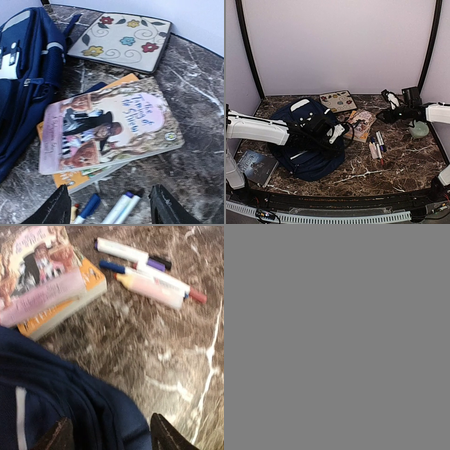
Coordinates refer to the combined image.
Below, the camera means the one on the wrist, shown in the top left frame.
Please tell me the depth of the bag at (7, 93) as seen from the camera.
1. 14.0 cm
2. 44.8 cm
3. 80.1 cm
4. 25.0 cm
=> 4. 25.0 cm
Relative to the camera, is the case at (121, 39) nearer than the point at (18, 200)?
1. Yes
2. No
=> 2. No
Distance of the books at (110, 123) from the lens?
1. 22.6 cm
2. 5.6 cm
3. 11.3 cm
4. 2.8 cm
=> 1. 22.6 cm
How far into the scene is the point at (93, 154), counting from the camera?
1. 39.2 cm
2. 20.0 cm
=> 2. 20.0 cm
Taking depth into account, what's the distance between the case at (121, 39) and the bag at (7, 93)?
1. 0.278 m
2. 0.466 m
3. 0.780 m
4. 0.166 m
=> 1. 0.278 m
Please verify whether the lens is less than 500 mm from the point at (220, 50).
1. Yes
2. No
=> 1. Yes
